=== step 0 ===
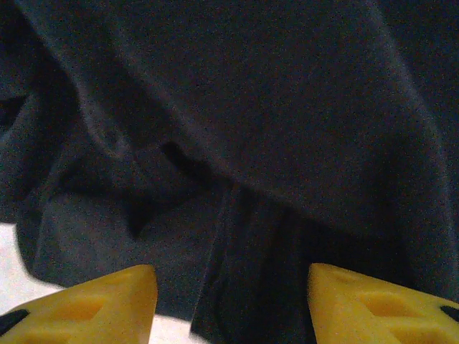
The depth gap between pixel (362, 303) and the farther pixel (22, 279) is 20.3 centimetres.
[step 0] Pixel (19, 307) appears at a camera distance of 6.6 centimetres.
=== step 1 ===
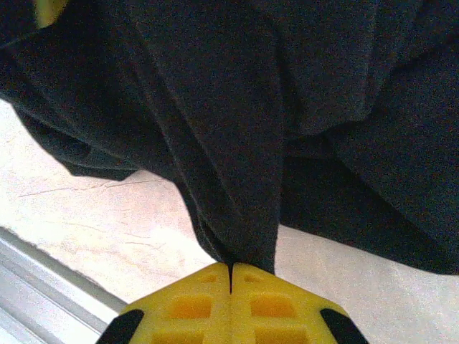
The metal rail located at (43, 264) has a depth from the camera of 19.9 centimetres.
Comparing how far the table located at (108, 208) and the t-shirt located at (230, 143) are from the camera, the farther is the table.
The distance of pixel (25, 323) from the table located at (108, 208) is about 11.1 centimetres.
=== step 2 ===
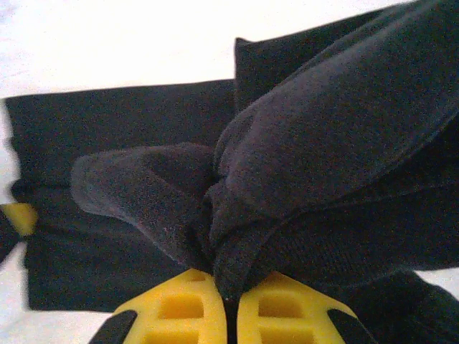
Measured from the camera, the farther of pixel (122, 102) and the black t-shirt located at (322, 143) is pixel (122, 102).
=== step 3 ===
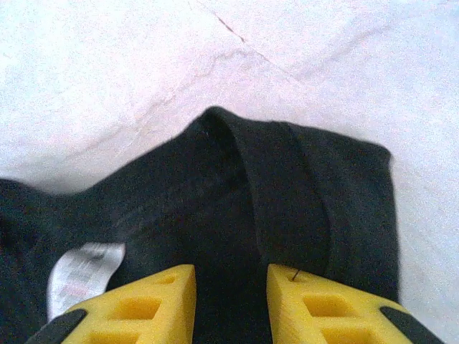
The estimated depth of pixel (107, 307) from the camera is 6.6 centimetres.
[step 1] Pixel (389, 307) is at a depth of 12.4 centimetres.
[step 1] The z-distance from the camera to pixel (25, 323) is 20.1 centimetres.
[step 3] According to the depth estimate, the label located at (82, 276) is 11.3 centimetres from the camera.
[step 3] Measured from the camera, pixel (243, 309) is 10.5 centimetres away.
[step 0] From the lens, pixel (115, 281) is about 7.9 centimetres away.
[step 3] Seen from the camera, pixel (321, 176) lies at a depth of 10.2 centimetres.
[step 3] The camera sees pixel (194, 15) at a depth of 13.5 centimetres.
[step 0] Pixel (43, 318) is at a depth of 6.2 centimetres.
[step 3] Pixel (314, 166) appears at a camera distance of 10.3 centimetres.
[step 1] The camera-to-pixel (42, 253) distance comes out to 20.1 centimetres.
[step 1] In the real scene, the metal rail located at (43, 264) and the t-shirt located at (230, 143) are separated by 18.8 centimetres, point to point.
